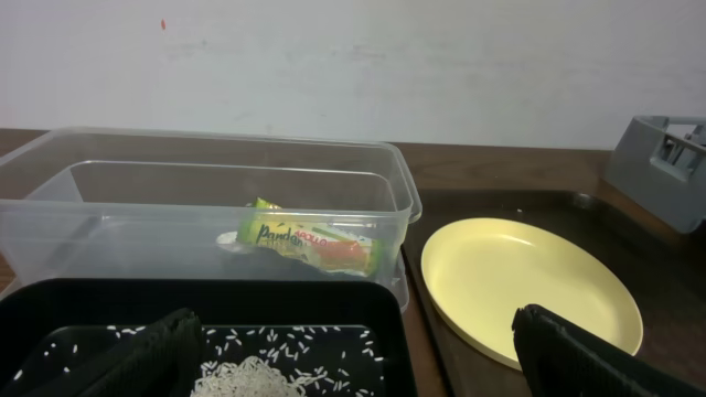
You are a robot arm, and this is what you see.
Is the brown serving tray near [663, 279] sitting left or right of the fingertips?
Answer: right
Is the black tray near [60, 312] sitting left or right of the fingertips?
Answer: left
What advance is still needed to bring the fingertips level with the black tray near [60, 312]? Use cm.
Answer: 12.4 centimeters
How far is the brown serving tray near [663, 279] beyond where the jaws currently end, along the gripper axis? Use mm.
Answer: 221 millimeters
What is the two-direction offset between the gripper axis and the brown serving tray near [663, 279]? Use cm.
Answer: right: 31.6 centimeters; down: 16.2 centimeters
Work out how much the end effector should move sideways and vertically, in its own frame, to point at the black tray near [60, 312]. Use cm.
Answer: left: 21.4 centimeters; down: 11.5 centimeters
